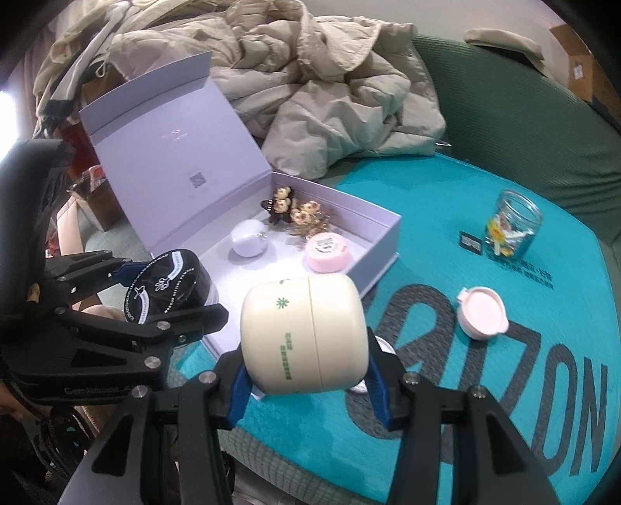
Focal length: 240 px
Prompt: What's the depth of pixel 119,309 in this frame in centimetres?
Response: 28

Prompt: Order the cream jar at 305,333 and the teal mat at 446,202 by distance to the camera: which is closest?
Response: cream jar

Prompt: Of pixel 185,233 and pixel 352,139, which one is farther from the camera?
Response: pixel 352,139

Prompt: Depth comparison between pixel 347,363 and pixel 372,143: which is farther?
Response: pixel 372,143

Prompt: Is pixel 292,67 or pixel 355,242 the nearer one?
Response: pixel 355,242

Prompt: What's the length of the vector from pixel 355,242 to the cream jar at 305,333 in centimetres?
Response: 23

